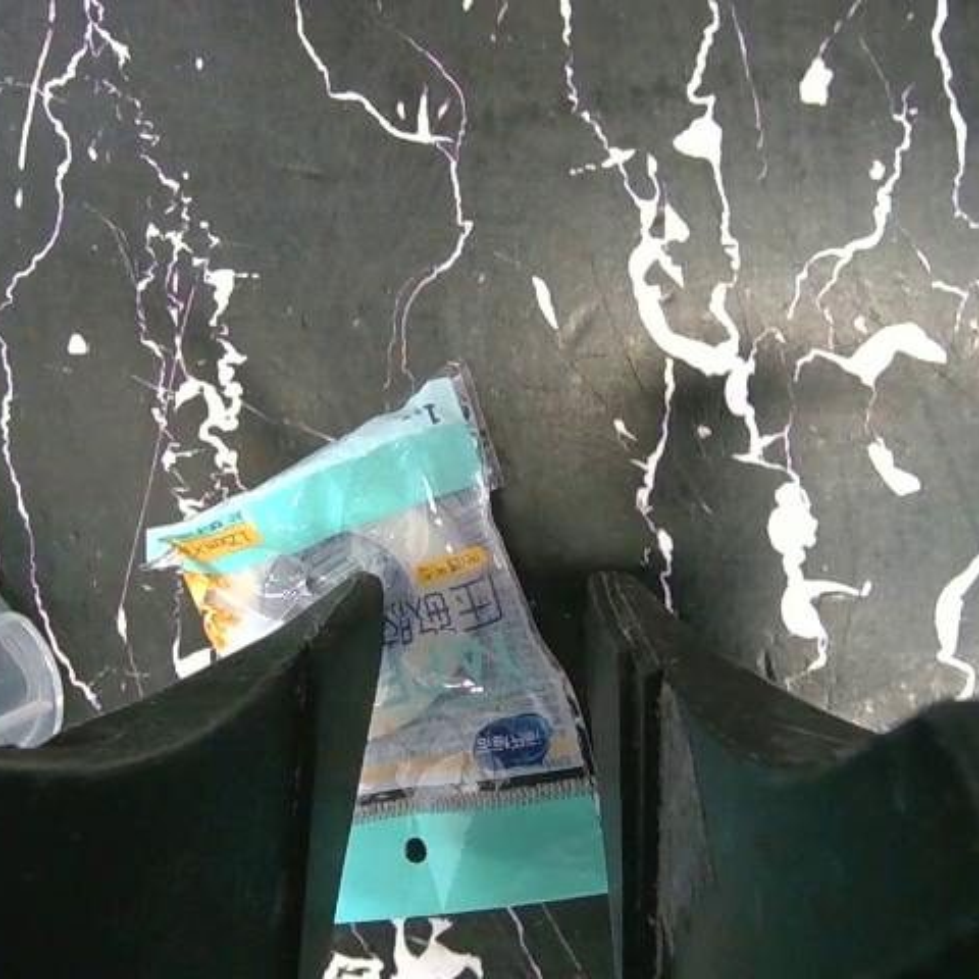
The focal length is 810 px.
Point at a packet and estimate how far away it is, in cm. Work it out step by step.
Location: (474, 776)
Edges: (303, 459), (536, 901)
Size in the image = sqrt((536 - 303)**2 + (901 - 459)**2) = 500 px
True size ~ 9.6 cm
Distance from the camera = focal length * true size / size in the image = 810 * 9.6 / 500 = 15.6 cm
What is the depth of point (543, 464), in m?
0.15
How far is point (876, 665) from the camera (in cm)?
14.5
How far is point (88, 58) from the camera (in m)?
0.16
